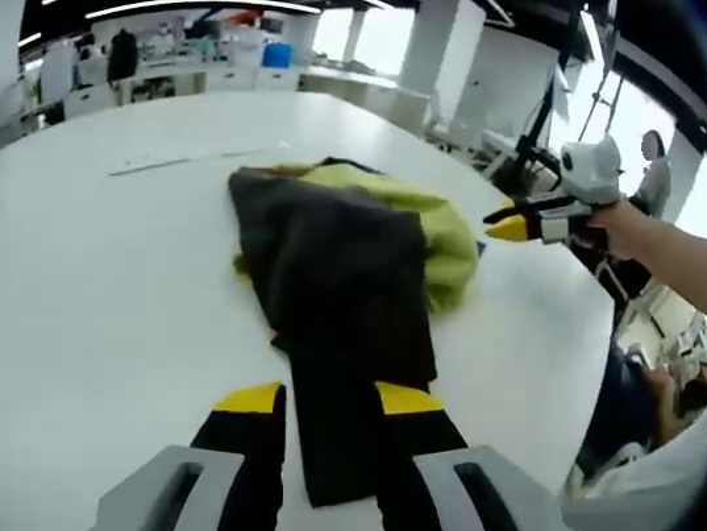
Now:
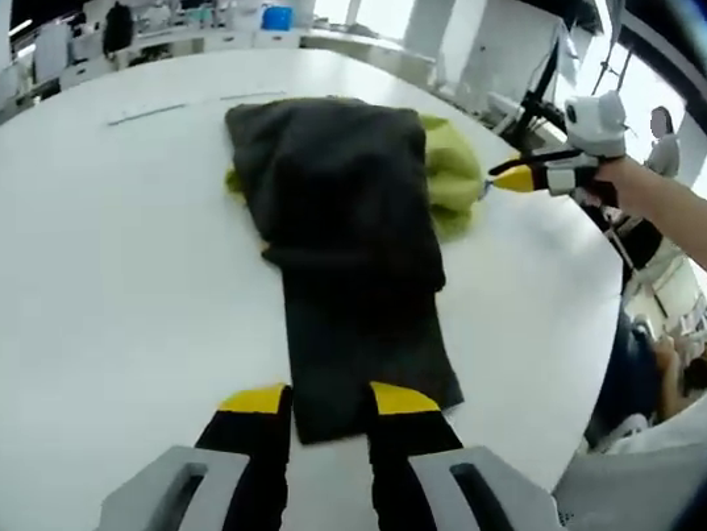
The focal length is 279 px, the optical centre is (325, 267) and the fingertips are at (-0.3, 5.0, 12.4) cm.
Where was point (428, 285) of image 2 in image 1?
[422, 379]
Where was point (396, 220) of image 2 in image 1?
[396, 326]
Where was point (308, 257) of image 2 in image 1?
[316, 350]
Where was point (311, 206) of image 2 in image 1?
[317, 307]
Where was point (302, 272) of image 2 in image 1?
[310, 361]
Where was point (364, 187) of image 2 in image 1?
[367, 291]
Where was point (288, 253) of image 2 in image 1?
[297, 344]
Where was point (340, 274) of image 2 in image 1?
[344, 367]
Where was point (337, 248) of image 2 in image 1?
[341, 344]
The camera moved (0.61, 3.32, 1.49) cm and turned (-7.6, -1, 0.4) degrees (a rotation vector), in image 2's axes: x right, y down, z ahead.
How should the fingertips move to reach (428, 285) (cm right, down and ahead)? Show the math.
Same point in image 1: (422, 379)
Lens distortion: too large to triangulate
Estimated depth ≈ 14.9 cm
Right of the camera ≈ 5.8 cm
Down from the camera ≈ 1.0 cm
Offset = (right, down, depth) − fingertips = (5.8, 1.0, 14.9) − (-0.3, 5.0, 12.4) = (6.1, -4.0, 2.5) cm
Between the fingers? no
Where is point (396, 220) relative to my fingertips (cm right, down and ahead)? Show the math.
Same point in image 1: (396, 326)
Lens distortion: small
With the camera's turn undone = (396, 326) rotated by (7.6, 1, -0.4) degrees = (400, 288)
Shift in y = 288 − 220 = 68 px
Pixels from centre = 288 − 267 = 21 px
Depth = (focal length × move down − pixels from centre × move ahead) / shift = (279 × 3.32 − 21 × 1.49) / 68 = (926.28 − 31.29) / 68 = 894.99 / 68 = 13.2 cm
Right of the camera ≈ 3.5 cm
Down from the camera ≈ -2.3 cm
Offset = (right, down, depth) − fingertips = (3.5, -2.3, 13.2) − (-0.3, 5.0, 12.4) = (3.8, -7.3, 0.8) cm
Between the fingers? no
